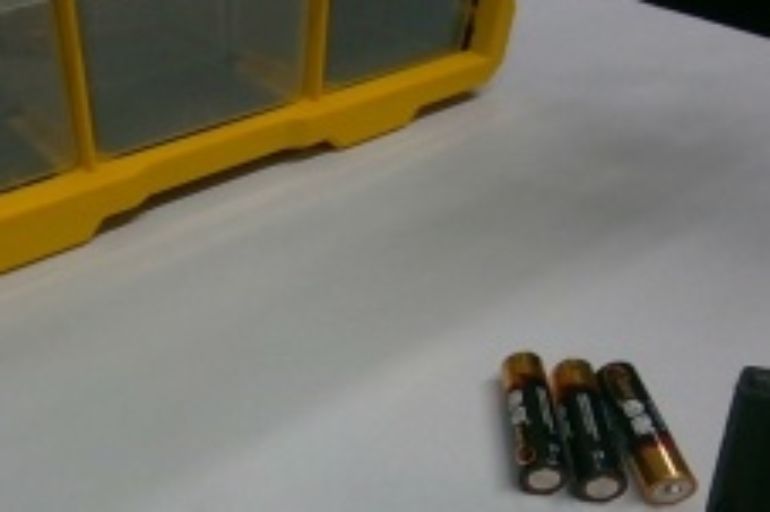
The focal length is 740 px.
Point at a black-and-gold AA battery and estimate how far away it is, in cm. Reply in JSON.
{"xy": [649, 449], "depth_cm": 21.3}
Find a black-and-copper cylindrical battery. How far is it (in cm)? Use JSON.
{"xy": [524, 378], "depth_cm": 23.4}
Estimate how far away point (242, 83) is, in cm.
32.8
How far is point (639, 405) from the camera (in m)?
0.224
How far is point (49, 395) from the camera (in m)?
0.237
